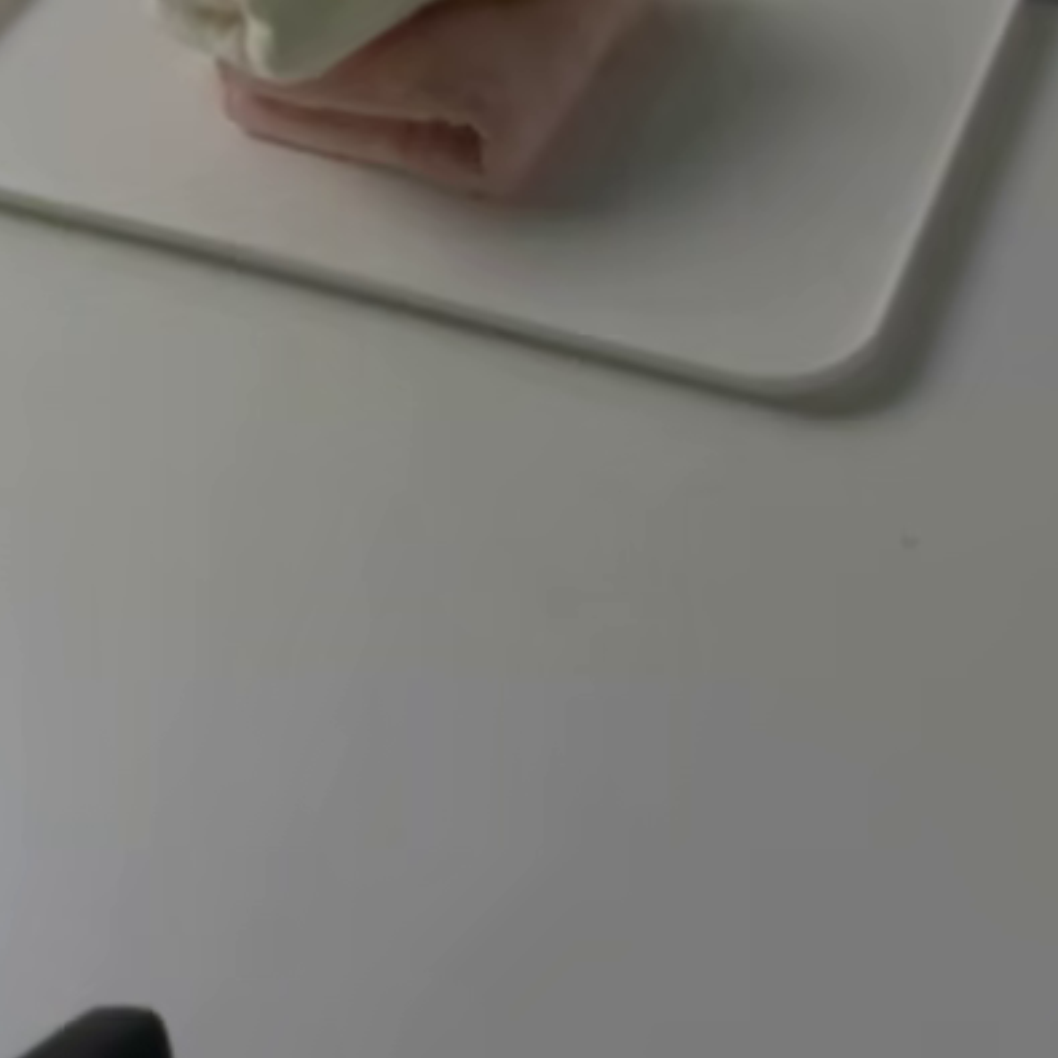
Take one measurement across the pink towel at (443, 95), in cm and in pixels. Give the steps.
Real span ≈ 11.9 cm
Edges: (226, 95), (582, 95)
Span in pixels = 582 - 226 = 356 px
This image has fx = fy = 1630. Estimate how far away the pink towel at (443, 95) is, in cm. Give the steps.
Distance = focal length × real span / span in pixels = 1630 × 11.9 / 356 = 54.5 cm
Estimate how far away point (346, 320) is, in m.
0.53
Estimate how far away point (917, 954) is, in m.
0.41
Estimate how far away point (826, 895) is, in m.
0.41
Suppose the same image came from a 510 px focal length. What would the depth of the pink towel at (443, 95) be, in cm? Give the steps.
Distance = focal length × real span / span in pixels = 510 × 11.9 / 356 = 17.0 cm
